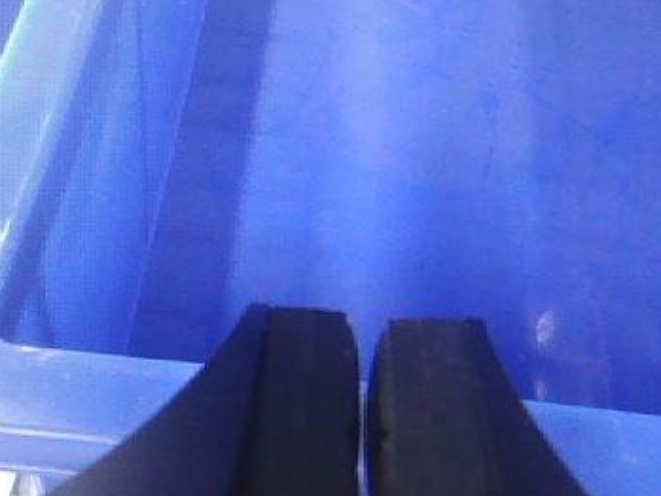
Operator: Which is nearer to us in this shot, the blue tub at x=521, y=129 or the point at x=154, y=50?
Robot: the point at x=154, y=50
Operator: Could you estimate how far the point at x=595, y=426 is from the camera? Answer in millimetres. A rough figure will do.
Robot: roughly 182 mm
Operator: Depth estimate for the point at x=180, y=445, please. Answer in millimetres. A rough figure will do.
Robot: roughly 88 mm
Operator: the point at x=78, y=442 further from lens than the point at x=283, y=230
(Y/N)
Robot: N
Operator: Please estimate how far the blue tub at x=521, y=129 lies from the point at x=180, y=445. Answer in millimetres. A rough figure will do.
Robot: roughly 385 mm
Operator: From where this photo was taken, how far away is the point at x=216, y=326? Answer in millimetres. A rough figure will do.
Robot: roughly 362 mm
